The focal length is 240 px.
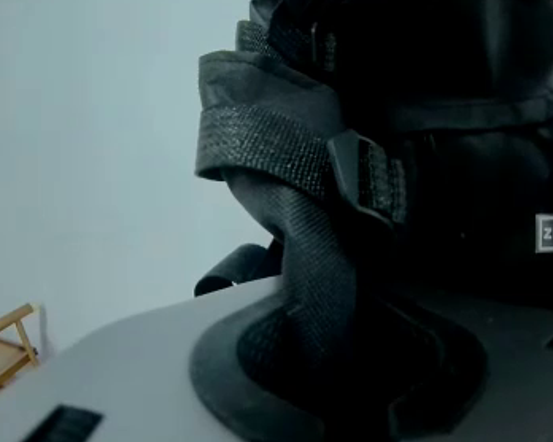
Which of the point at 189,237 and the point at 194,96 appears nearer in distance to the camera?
the point at 194,96

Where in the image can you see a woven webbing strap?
(299, 224)

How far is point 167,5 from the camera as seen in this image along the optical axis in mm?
393

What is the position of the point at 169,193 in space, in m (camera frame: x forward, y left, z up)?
(0.508, 0.229, 0.051)

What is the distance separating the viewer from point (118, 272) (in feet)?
1.807

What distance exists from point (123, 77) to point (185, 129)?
0.193 meters

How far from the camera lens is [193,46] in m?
0.425

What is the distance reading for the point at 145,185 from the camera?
0.501 m

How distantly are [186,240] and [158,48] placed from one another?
0.423 meters

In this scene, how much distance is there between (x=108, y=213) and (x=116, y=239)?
0.059 meters

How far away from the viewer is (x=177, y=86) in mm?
448

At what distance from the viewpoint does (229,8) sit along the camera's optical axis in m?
0.402

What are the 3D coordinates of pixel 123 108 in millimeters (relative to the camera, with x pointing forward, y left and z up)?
(455, 344, 219)

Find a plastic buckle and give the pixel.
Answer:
(369, 174)

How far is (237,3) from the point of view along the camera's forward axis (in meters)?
0.399

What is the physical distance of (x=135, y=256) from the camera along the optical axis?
1.778ft

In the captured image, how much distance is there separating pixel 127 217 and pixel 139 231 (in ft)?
0.129
